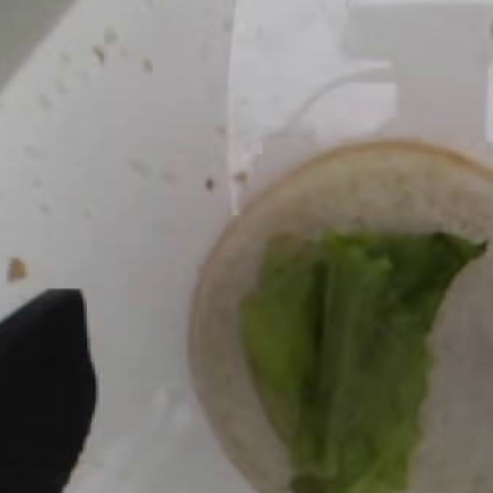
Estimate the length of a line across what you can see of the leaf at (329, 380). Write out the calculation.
Physical size ~ 6.4 cm
Edges: (293, 489), (378, 233)
Apparent size = sqrt((378 - 293)**2 + (489 - 233)**2) = 270 px
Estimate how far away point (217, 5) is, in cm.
17.8
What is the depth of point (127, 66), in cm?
18.3
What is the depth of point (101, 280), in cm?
19.4
